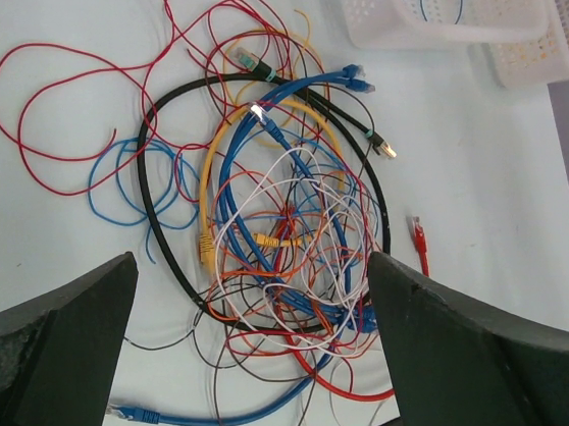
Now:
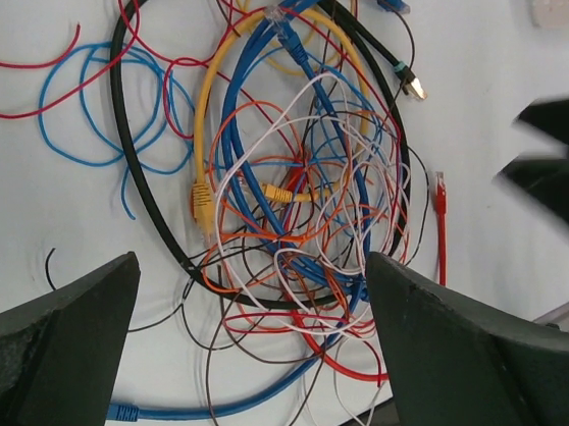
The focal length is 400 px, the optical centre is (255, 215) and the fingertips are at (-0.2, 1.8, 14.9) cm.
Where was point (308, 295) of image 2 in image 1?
[298, 324]
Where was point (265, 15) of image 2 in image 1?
[250, 108]
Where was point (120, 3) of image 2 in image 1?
[144, 110]
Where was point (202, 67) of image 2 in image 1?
[204, 149]
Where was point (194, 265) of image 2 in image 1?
[202, 299]
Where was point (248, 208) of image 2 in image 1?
[243, 253]
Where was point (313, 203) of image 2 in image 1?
[298, 247]
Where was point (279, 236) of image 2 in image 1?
[271, 275]
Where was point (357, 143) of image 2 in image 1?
[331, 197]
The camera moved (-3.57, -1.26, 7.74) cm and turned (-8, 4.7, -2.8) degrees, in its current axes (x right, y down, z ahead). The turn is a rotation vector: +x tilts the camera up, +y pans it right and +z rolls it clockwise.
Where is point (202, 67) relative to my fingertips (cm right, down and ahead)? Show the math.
Match in image 1: (204, 149)
Lens distortion: small
Corrected for the turn = (204, 149) rotated by (8, -4.7, 2.8) degrees = (173, 85)
Shift in x = 173 - 202 = -29 px
Pixels from centre = 173 - 255 = -82 px
Depth = (focal length * move right - pixels from centre * move ahead) / shift = (400 * (-3.57) - (-82) * 7.74) / (-29) = (-1428 - (-634.68)) / (-29) = -793.32 / (-29) = 27.4 cm
Right of the camera = (x - centre x) * depth / focal length = (202 - 255) * 27.4 / 400 = -3.6 cm
Down from the camera = (y - centre y) * depth / focal length = (67 - 215) * 27.4 / 400 = -10.1 cm
Offset = (right, down, depth) - fingertips = (-3.6, -10.1, 27.4) - (-0.2, 1.8, 14.9) = (-3.4, -11.9, 12.5) cm
If I closed now, would that point be between the fingertips? no
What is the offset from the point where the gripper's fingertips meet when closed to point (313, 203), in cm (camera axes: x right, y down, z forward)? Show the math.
Match in image 1: (298, 247)
Lens distortion: small
Corrected for the turn = (298, 247) rotated by (8, -4.7, 2.8) degrees = (265, 192)
Shift in x = 265 - 313 = -48 px
Pixels from centre = 265 - 255 = 10 px
Depth = (focal length * move right - pixels from centre * move ahead) / shift = (400 * (-3.57) - 10 * 7.74) / (-48) = (-1428 - 77.4) / (-48) = -1505.4 / (-48) = 31.4 cm
Right of the camera = (x - centre x) * depth / focal length = (313 - 255) * 31.4 / 400 = 4.6 cm
Down from the camera = (y - centre y) * depth / focal length = (203 - 215) * 31.4 / 400 = -0.9 cm
Offset = (right, down, depth) - fingertips = (4.6, -0.9, 31.4) - (-0.2, 1.8, 14.9) = (4.8, -2.7, 16.5) cm
If I closed now, would that point be between the fingertips? no
